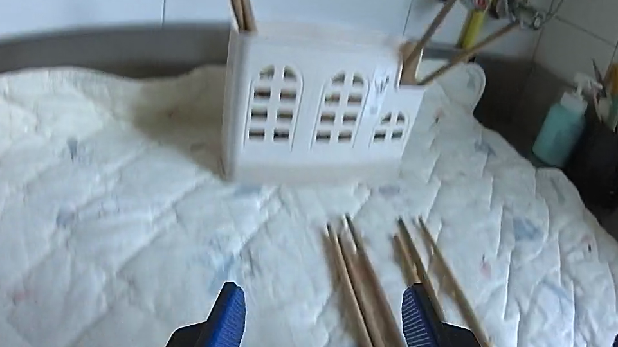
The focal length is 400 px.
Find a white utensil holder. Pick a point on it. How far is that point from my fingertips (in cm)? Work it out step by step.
Where the fingertips would meet: at (323, 295), depth: about 13.1 cm
White utensil holder: at (318, 102), depth: about 33.7 cm
Forward = object depth - fingertip depth = 33.7 - 13.1 = 20.6 cm
Right of the fingertips: about -0.5 cm
Down from the fingertips: about -11.2 cm
Total distance = sqrt(forward^2 + right^2 + down^2) = sqrt(20.6^2 + (-0.5)^2 + (-11.2)^2) = 23.5 cm
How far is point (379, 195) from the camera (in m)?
0.39
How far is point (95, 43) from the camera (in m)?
0.35
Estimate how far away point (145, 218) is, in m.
0.30
